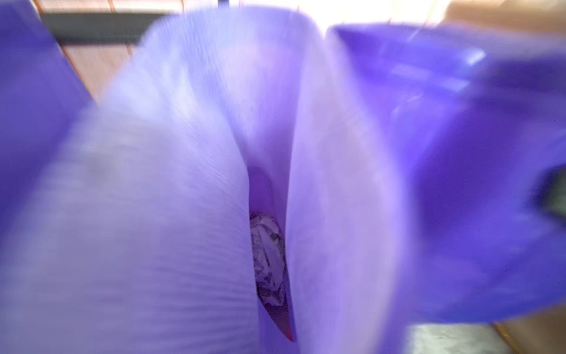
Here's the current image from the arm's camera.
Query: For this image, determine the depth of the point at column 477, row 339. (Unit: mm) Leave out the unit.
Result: 229
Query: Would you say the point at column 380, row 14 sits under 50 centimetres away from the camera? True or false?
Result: True
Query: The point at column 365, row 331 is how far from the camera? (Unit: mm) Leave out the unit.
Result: 43
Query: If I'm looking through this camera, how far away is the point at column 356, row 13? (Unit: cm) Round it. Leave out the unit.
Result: 28
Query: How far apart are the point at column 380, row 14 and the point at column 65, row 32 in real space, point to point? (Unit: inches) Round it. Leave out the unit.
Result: 15
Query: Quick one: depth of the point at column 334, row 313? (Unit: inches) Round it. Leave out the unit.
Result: 3
